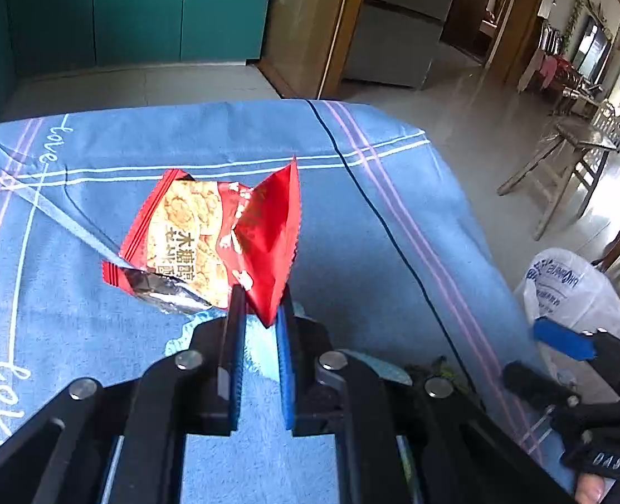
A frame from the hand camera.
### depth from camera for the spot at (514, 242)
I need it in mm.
1202 mm

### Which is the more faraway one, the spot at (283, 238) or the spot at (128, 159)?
the spot at (128, 159)

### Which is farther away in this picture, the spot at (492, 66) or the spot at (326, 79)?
the spot at (492, 66)

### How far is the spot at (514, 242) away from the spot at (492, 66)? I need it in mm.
3386 mm

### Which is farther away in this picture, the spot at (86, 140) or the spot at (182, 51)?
the spot at (182, 51)

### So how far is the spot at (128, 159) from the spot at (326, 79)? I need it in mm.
1091 mm

